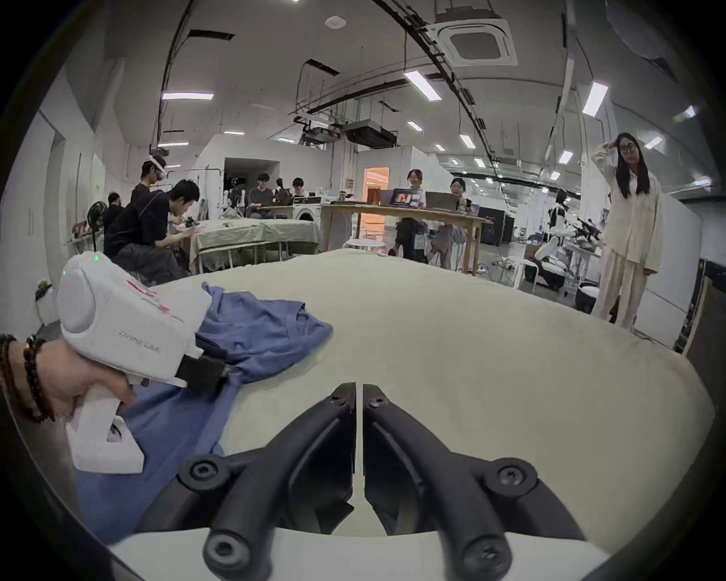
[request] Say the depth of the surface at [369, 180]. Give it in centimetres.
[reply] 708.4 centimetres.
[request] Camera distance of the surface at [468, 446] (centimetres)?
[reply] Maybe 17.6 centimetres.
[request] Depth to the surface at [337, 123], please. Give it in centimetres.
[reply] Depth: 557.6 centimetres.
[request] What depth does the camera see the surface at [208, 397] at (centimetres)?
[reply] The camera is 19.8 centimetres from the surface at [208, 397].
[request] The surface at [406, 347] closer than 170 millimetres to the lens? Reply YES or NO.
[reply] NO.
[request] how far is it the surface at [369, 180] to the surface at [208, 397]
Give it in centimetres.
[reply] Just about 802.8 centimetres.
